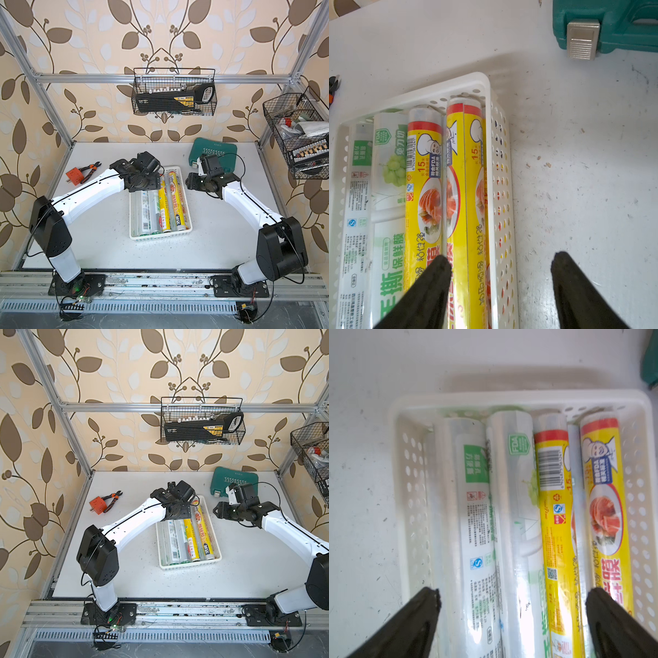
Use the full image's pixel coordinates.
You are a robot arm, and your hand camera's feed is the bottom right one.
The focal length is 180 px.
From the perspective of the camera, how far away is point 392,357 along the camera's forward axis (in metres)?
0.254

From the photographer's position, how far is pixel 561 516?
180 mm

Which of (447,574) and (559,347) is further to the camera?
(559,347)

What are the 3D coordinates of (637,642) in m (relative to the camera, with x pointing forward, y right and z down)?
(0.057, 0.048, 0.047)

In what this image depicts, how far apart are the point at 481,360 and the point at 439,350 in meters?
0.057

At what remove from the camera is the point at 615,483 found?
179mm

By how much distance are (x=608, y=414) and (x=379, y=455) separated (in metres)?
0.277

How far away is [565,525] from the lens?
0.180 m

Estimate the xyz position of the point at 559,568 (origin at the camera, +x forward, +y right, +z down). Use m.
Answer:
(0.181, 0.068, 0.071)

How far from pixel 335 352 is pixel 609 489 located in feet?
1.201

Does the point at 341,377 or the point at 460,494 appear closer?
the point at 460,494

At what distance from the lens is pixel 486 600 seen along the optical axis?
0.165m

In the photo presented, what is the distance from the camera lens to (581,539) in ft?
0.700

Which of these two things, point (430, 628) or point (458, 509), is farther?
point (458, 509)

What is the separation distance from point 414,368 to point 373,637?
280mm

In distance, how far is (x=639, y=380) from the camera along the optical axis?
25.1cm

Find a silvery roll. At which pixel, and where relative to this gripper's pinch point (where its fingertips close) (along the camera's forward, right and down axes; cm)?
(475, 513), offset (6.8, -2.5, -3.3)

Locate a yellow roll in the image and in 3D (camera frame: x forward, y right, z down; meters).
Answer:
(558, 513), at (0.180, 0.066, 0.019)

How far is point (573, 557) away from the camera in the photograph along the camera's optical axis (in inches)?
7.17
